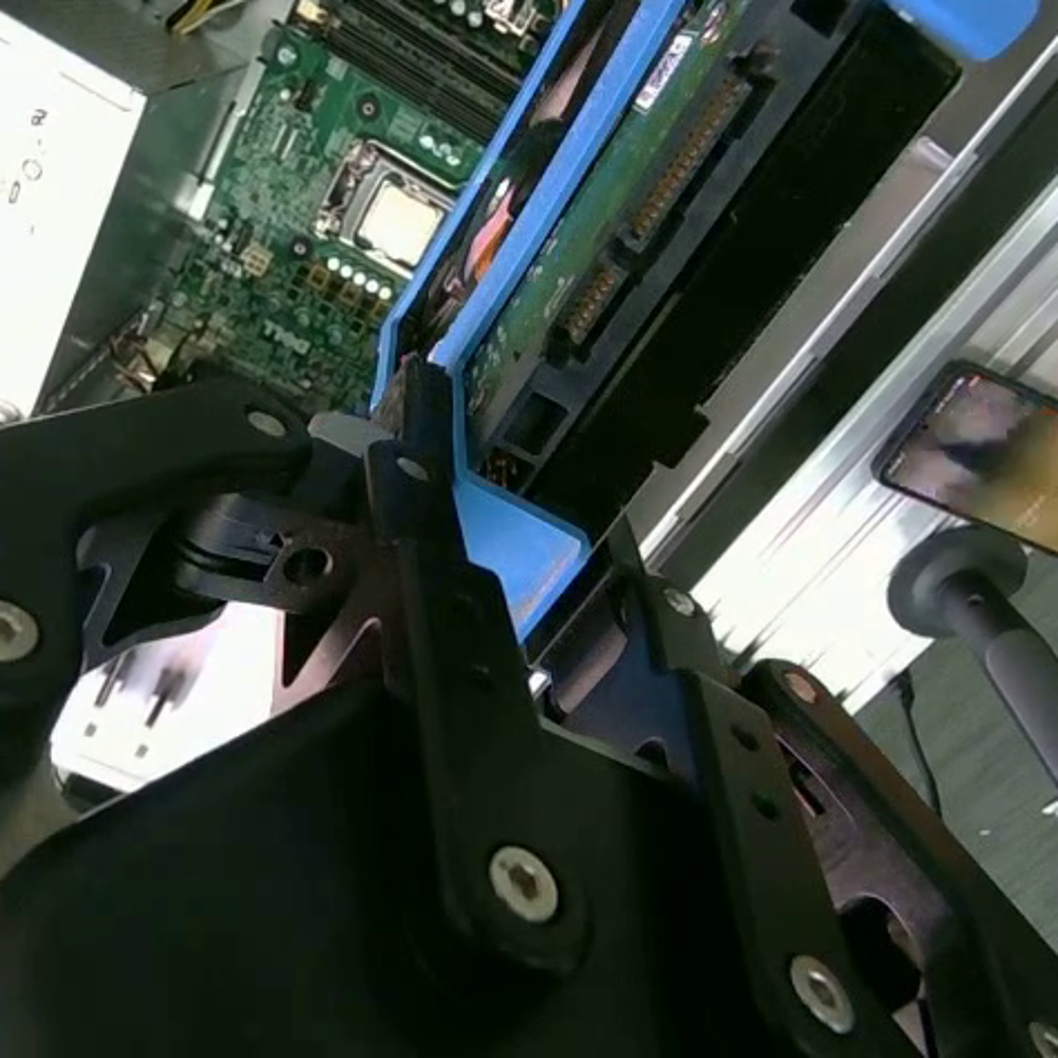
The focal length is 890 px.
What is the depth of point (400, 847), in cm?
7.0
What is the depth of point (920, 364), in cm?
47.8
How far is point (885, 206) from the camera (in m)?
0.309
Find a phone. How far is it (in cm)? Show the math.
Location: (994, 454)
Endpoints: (994, 525), (1048, 401)
Apparent span = √((1048 − 994)² + (525 − 401)²) = 135 px
Physical span ≈ 7.7 cm
Distance = focal length × physical span ÷ apparent span = 890 × 7.7 ÷ 135 = 50.8 cm
